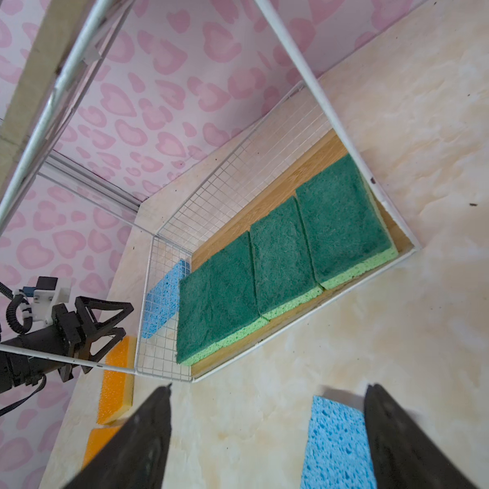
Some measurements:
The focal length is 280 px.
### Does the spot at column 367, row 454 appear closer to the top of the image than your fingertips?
no

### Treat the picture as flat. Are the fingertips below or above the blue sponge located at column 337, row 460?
above

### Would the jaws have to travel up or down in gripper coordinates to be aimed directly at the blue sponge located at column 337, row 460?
down

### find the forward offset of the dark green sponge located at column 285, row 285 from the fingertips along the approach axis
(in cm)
16.4 cm

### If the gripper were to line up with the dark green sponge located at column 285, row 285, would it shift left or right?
right

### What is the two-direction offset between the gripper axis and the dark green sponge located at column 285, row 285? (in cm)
right by 2.2 cm / down by 6.9 cm

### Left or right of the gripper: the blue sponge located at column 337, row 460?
right

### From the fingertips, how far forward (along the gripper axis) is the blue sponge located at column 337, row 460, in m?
0.050 m

